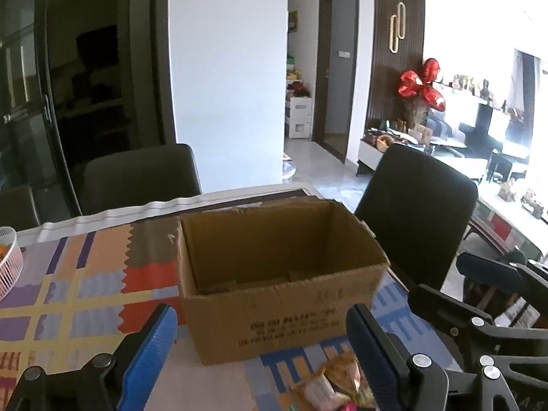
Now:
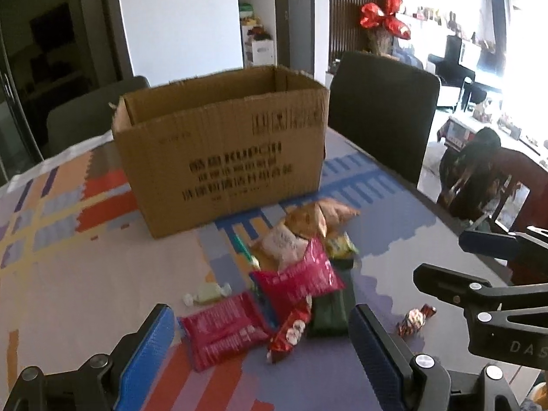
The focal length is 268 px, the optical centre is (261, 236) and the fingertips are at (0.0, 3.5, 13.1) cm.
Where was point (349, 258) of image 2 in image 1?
[372, 407]
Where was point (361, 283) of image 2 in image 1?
out of view
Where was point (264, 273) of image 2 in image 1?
out of view
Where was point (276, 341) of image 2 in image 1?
out of view
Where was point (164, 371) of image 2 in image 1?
out of view
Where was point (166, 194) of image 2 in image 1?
[223, 340]
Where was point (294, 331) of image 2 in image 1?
out of view
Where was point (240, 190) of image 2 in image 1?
[289, 337]
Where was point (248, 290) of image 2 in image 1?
out of view
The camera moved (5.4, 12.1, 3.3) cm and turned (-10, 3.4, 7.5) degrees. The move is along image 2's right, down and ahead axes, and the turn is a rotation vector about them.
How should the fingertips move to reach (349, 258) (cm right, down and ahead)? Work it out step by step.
In image 1: (372, 407)
Lens distortion: too large to triangulate
Depth by eye ≈ 27.0 cm
Right of the camera ≈ 9.3 cm
Down from the camera ≈ 2.3 cm
Offset = (right, down, depth) - fingertips = (9.3, 2.3, 27.0) - (0.0, 3.5, 13.1) = (9.3, -1.2, 13.9) cm
If I closed now, would that point be between the fingertips? no
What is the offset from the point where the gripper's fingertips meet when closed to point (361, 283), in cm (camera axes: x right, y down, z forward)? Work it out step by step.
In image 1: out of view, so can't triangulate
Depth by eye ≈ 26.2 cm
Right of the camera ≈ 10.4 cm
Down from the camera ≈ 4.9 cm
Offset = (right, down, depth) - fingertips = (10.4, 4.9, 26.2) - (0.0, 3.5, 13.1) = (10.4, 1.4, 13.1) cm
If I closed now, would that point be between the fingertips? no
